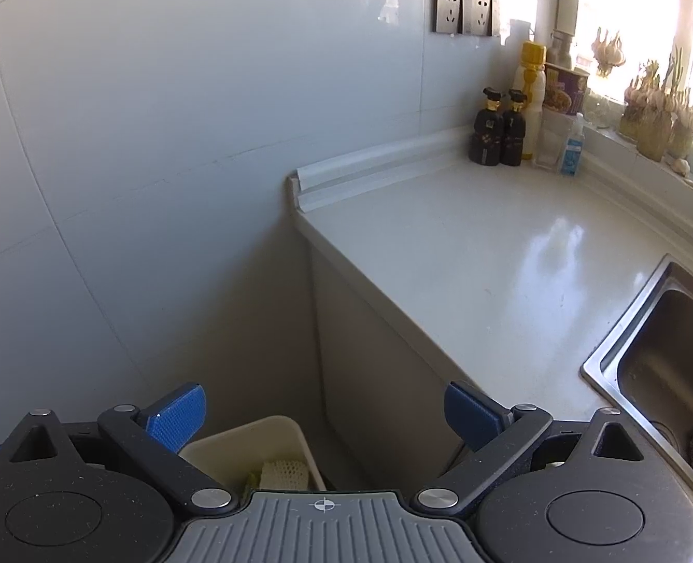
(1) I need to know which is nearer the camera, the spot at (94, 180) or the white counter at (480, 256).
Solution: Between the spot at (94, 180) and the white counter at (480, 256), the one more in the foreground is the spot at (94, 180).
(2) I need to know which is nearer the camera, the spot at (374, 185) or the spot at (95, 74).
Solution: Between the spot at (374, 185) and the spot at (95, 74), the one more in the foreground is the spot at (95, 74).
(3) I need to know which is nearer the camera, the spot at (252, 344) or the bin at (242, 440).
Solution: Between the spot at (252, 344) and the bin at (242, 440), the one more in the foreground is the bin at (242, 440).
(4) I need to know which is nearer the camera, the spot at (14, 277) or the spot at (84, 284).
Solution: Between the spot at (14, 277) and the spot at (84, 284), the one more in the foreground is the spot at (14, 277).
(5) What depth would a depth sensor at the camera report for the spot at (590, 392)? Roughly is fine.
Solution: The depth at the spot at (590, 392) is 0.34 m.
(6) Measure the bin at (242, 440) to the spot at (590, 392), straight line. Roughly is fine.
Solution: The straight-line distance between the bin at (242, 440) and the spot at (590, 392) is 0.53 m.
